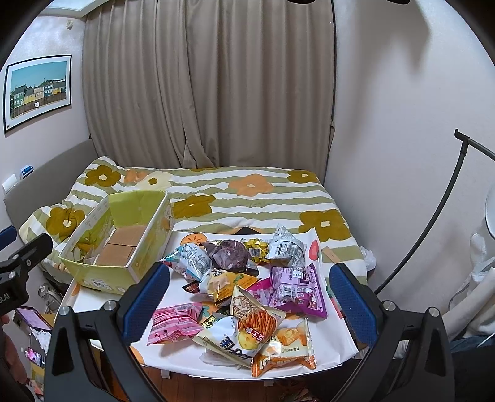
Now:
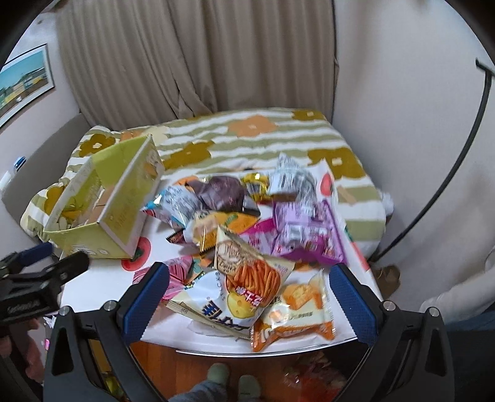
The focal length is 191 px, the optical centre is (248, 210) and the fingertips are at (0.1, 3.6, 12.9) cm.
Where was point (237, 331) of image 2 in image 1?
[242, 360]
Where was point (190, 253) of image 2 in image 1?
[201, 301]
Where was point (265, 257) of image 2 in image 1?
[265, 308]
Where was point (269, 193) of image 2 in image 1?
[267, 258]
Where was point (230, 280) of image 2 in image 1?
[243, 322]
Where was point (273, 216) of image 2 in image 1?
[270, 277]
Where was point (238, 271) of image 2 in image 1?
[249, 317]
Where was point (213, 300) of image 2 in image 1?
[229, 336]
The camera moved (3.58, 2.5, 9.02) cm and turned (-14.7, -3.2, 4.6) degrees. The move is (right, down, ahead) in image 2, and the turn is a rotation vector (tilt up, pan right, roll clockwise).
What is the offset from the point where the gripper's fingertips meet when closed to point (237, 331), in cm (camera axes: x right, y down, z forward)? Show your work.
In image 1: (242, 360)
Lens distortion: too large to triangulate
Estimated depth ~ 19.7 cm
Right of the camera ~ -1.3 cm
Down from the camera ~ 14.7 cm
Offset = (right, down, depth) - fingertips = (-1.3, 14.7, 19.7) - (0.1, 3.6, 12.9) = (-1.4, 11.1, 6.8) cm
Would closing now pinch that exact spot? no
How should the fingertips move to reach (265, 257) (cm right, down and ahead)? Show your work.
In image 1: (265, 308)
Lens distortion: too large to triangulate
Estimated depth ~ 21.1 cm
Right of the camera ~ 2.0 cm
Down from the camera ~ 5.3 cm
Offset = (right, down, depth) - fingertips = (2.0, 5.3, 21.1) - (0.1, 3.6, 12.9) = (1.9, 1.7, 8.2) cm
Would closing now pinch that exact spot? no
